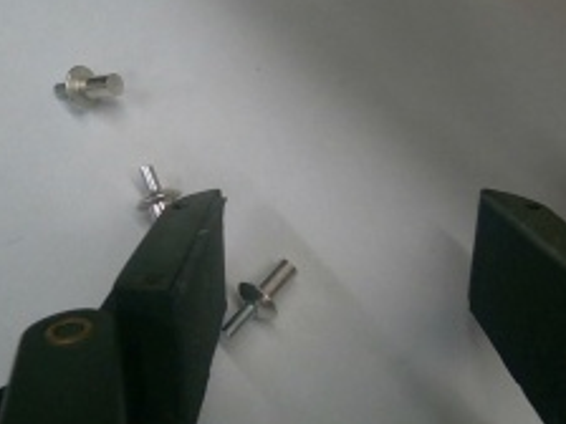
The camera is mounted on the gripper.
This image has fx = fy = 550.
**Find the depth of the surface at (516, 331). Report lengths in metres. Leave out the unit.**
0.080

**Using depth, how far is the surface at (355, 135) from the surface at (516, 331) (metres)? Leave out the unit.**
0.059

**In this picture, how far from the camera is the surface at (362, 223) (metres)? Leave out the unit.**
0.115

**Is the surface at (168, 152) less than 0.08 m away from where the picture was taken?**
No.

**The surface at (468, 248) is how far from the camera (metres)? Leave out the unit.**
0.113

